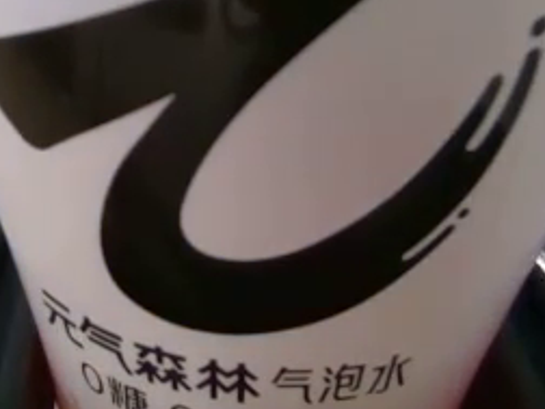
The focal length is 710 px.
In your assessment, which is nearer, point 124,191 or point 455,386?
point 124,191

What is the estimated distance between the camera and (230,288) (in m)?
0.06

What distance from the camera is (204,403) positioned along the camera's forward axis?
0.240ft

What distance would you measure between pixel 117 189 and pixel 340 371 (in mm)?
29

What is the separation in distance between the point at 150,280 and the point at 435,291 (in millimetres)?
27

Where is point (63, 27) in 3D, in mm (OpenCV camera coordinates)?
(-15, -13, 51)

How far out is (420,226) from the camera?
62mm

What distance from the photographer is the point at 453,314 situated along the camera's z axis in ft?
0.24

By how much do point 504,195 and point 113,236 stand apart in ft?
0.11

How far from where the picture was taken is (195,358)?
69 mm

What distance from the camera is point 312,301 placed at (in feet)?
0.21

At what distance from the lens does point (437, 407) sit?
0.09 m

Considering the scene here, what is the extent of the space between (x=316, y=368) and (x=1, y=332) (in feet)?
0.14

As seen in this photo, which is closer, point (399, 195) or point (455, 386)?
point (399, 195)

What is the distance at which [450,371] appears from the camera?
0.08 metres

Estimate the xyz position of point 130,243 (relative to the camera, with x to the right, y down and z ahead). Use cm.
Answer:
(-1.3, 0.4, 6.2)

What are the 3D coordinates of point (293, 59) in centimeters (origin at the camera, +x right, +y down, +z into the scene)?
(0.1, -1.0, 5.1)

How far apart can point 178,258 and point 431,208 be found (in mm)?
22

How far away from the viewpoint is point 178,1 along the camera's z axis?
48 mm

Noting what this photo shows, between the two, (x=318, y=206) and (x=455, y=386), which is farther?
(x=455, y=386)
